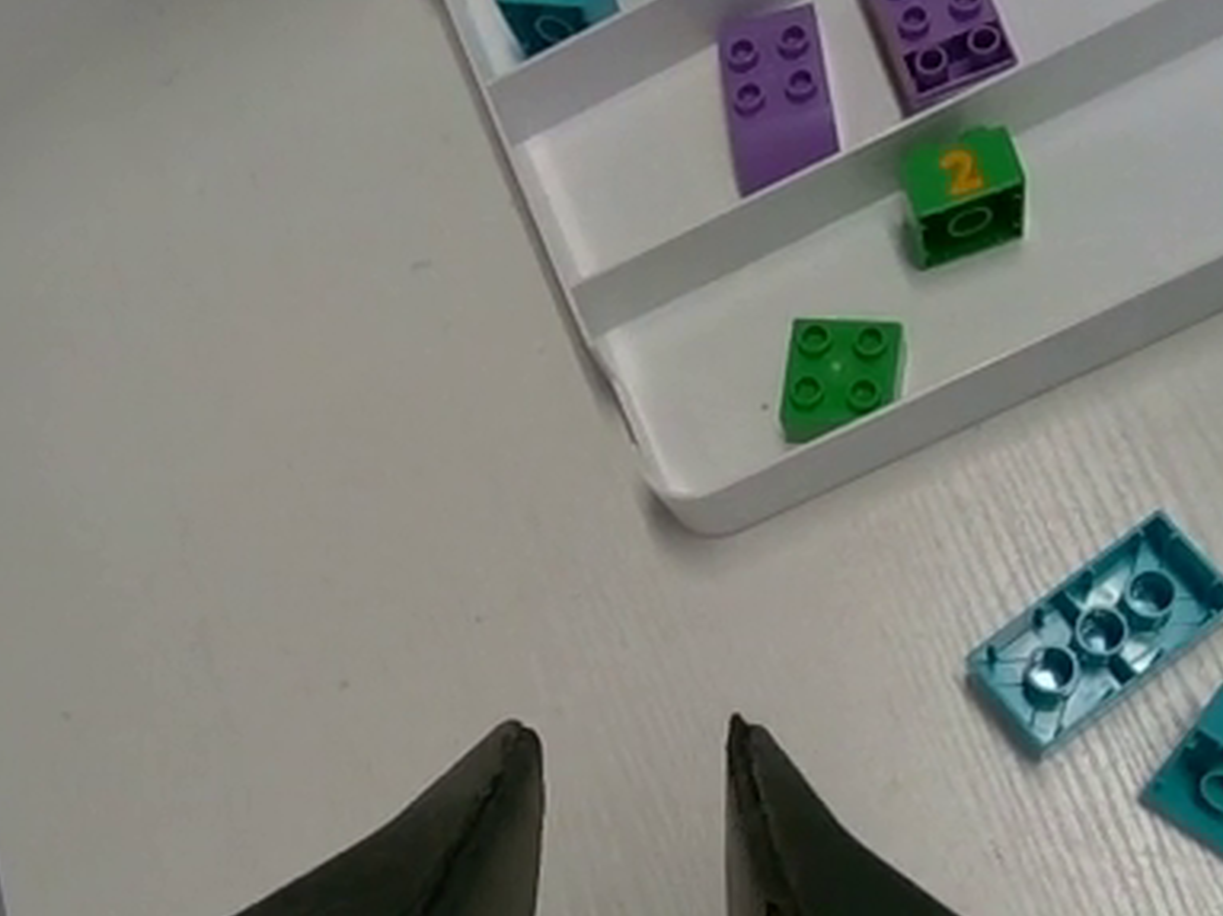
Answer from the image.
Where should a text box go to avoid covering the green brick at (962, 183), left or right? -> left
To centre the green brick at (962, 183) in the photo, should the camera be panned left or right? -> right
